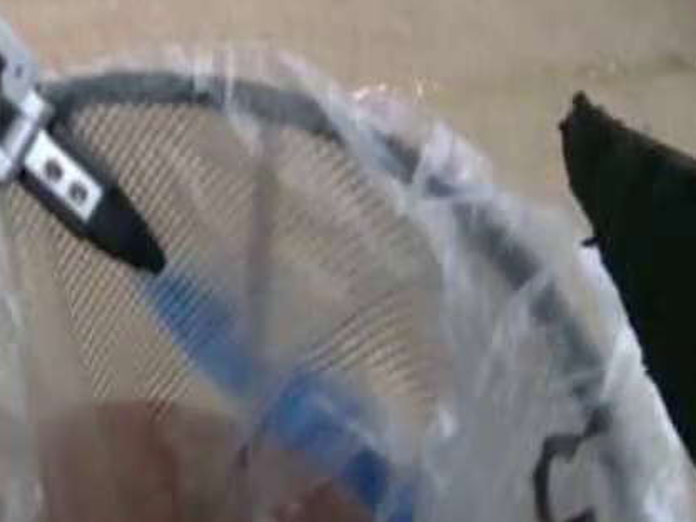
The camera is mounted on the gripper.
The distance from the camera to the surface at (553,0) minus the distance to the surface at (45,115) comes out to four feet.
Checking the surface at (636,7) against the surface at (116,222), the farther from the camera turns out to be the surface at (636,7).
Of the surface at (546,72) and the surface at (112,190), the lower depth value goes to the surface at (112,190).
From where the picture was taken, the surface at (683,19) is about five feet away.
